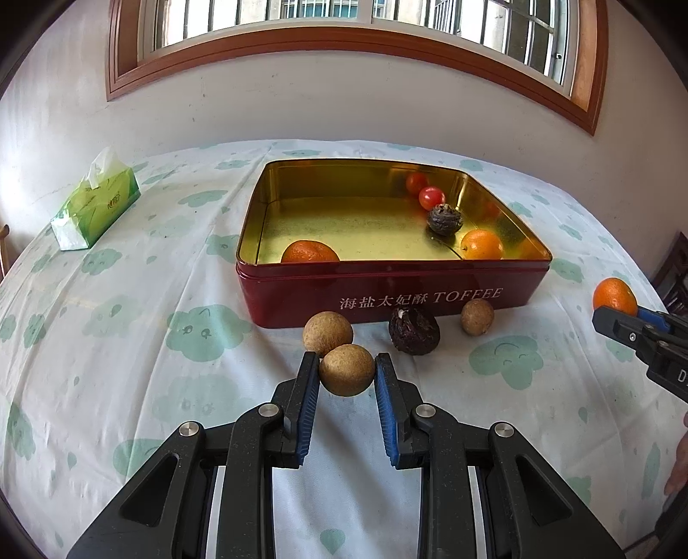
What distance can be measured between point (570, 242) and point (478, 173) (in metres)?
0.23

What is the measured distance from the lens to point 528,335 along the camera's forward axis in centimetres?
17.4

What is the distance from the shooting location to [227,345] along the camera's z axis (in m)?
0.15

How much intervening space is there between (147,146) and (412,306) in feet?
2.83

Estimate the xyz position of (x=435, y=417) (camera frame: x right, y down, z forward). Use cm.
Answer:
(2.8, 4.0, 7.3)

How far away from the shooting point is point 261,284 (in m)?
0.14

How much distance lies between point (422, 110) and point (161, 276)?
0.65 metres

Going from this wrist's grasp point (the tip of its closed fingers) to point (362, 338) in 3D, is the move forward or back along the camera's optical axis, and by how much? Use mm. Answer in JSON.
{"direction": "forward", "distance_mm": 35}

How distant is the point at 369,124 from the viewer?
0.56m

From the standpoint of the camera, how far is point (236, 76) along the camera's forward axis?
446 mm

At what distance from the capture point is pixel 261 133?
0.56m

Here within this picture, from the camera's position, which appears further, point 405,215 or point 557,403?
point 405,215

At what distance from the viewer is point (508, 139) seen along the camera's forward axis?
0.55m

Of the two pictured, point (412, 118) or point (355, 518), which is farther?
point (412, 118)

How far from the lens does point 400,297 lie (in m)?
0.16

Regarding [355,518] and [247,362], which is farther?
[247,362]

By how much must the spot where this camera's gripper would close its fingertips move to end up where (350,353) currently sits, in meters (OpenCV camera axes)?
(0.002, -0.008, -0.019)

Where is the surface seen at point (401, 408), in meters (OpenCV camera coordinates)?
(0.018, 0.039, 0.080)

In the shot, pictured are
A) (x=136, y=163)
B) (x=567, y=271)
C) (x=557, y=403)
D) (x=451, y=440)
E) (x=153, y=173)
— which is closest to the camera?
(x=451, y=440)

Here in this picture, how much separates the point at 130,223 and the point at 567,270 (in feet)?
1.83

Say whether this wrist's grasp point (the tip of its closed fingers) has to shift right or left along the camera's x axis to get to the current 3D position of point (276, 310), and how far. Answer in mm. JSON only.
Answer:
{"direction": "left", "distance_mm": 41}

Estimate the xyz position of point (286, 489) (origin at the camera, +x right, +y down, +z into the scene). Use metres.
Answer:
(-0.029, 0.095, 0.098)

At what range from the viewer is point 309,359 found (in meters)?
0.11

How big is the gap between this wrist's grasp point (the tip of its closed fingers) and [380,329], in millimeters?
47

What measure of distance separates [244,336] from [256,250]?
7.9 centimetres

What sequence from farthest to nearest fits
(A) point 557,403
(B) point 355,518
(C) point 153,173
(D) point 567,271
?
(C) point 153,173
(D) point 567,271
(A) point 557,403
(B) point 355,518

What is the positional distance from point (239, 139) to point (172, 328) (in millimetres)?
610
